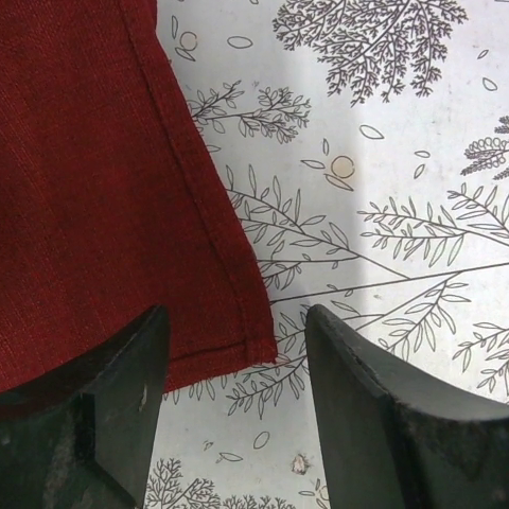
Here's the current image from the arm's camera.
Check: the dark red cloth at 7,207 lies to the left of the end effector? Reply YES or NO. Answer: YES
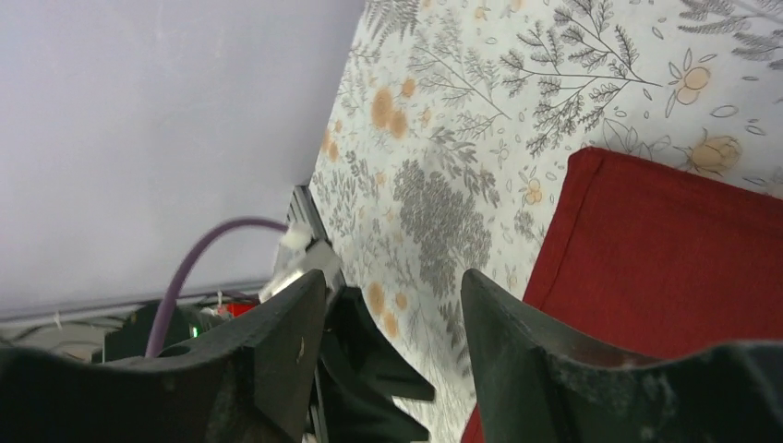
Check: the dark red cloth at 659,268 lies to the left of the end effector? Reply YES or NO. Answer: NO
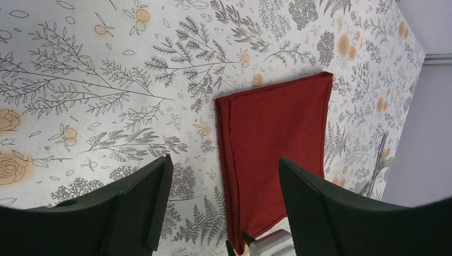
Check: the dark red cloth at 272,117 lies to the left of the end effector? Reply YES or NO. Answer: NO
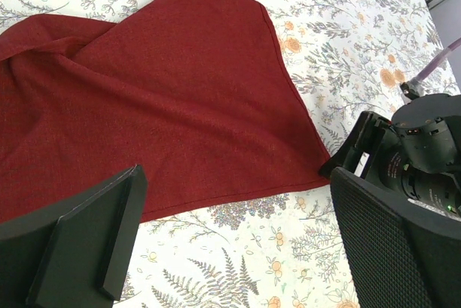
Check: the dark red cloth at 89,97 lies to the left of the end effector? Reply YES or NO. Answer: YES
